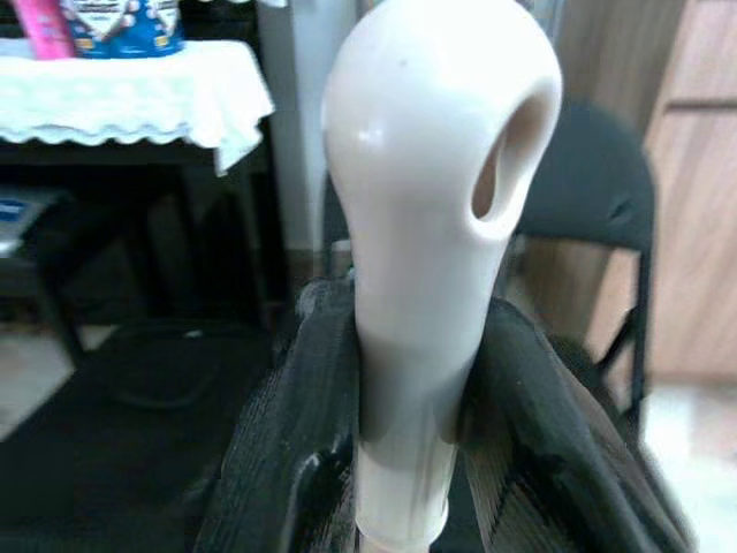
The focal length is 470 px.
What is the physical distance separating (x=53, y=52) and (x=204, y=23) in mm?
269

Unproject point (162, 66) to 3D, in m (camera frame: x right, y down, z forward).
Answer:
(-0.331, -0.336, 0.738)

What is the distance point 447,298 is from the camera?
6.4cm

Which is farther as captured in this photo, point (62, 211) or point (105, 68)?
point (62, 211)

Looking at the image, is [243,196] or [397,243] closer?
[397,243]

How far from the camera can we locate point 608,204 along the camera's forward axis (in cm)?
62.9

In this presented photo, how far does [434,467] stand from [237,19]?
1025 mm

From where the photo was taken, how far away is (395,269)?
0.206 ft

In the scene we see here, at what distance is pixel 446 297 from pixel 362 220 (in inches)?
0.61

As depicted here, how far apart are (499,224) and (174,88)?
798mm

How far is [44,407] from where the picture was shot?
84.9 cm

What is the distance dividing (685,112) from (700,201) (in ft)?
0.599

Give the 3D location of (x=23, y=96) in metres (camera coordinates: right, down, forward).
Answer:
(-0.557, -0.293, 0.749)

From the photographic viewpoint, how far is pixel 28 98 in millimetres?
750

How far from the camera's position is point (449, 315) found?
6.6cm

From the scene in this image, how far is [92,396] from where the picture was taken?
2.850 ft

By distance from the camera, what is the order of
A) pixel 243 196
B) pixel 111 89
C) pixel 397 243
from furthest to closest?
pixel 243 196 > pixel 111 89 > pixel 397 243

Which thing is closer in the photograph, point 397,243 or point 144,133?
point 397,243

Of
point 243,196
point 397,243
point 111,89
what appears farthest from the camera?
point 243,196

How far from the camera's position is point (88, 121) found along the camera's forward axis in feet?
2.491

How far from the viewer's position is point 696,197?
2.933ft

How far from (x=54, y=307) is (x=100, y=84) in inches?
17.39

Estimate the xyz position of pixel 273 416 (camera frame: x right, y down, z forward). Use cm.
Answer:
(-1.3, 1.7, 6.0)
